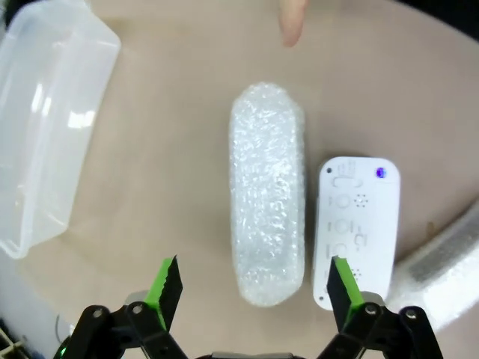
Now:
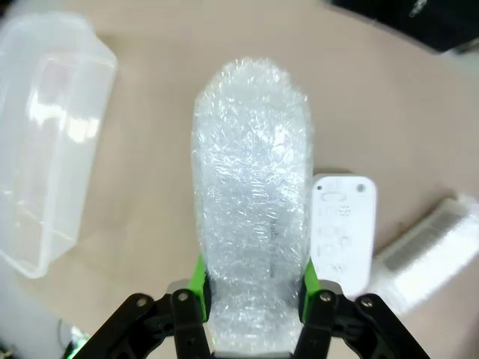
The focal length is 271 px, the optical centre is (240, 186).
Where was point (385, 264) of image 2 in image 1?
[410, 273]
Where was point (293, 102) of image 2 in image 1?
moved
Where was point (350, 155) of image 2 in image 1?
[370, 138]
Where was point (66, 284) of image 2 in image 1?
[58, 274]
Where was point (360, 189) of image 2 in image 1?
[380, 174]
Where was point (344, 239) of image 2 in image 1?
[360, 238]
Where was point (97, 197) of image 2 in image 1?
[91, 181]
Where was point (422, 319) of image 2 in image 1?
[450, 344]
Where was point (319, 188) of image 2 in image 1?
[328, 170]
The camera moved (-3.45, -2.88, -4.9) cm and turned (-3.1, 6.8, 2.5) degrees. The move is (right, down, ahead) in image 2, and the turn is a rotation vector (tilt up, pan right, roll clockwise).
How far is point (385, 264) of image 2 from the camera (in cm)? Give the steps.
Match in image 1: (410, 273)
Lens distortion: too large to triangulate
Estimated depth ~ 27.4 cm
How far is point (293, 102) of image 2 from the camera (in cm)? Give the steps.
Match in image 1: it moved, so can't triangulate
Estimated depth ~ 10.7 cm
